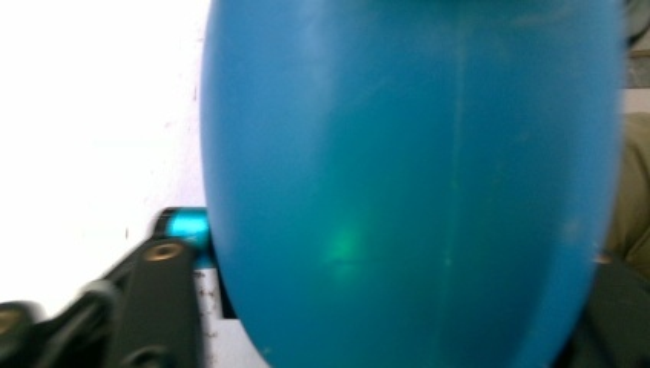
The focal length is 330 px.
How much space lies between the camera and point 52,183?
20.6cm

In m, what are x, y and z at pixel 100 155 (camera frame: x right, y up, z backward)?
(-0.147, 0.019, -0.215)

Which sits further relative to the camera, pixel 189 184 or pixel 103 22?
pixel 103 22

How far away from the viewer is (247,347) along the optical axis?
0.554 ft

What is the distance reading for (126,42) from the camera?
259 millimetres

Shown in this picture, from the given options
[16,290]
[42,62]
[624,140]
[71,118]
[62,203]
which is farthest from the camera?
[624,140]

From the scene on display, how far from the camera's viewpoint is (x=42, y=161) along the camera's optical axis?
21.3 cm

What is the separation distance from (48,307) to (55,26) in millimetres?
223

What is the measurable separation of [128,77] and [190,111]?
2.38 inches

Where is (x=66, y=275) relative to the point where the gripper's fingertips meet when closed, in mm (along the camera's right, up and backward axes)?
(-153, -43, -69)

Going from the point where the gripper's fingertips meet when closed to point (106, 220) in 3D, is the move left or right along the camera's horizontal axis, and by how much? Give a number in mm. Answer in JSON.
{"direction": "left", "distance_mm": 140}

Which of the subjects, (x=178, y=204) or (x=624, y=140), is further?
(x=624, y=140)

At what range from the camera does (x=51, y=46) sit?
25.6 centimetres

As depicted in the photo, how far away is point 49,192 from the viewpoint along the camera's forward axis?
0.204m

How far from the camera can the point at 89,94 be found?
237mm

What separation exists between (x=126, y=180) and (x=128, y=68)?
9.6 cm

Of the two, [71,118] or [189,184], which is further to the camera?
[71,118]

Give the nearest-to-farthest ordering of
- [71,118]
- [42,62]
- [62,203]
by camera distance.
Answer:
1. [62,203]
2. [71,118]
3. [42,62]

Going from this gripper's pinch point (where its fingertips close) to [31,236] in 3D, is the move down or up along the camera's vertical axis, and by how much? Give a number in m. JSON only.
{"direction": "down", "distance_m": 0.023}

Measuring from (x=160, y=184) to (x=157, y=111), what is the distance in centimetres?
5.8

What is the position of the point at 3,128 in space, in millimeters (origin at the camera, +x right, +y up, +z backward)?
(-217, 38, -223)

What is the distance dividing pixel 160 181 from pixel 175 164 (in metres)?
0.014

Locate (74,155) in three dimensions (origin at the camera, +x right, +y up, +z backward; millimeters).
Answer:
(-164, 19, -215)

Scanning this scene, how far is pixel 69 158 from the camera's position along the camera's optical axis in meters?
0.214

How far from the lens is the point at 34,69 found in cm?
24.6

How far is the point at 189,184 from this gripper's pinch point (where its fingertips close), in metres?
0.134

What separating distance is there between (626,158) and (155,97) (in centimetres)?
43.9
